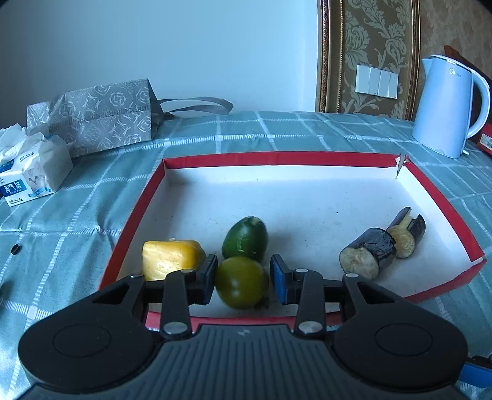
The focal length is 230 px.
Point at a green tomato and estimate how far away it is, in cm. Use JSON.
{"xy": [241, 281], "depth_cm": 12.1}
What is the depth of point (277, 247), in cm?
18.9
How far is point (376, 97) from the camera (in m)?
0.586
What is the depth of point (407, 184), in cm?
24.6
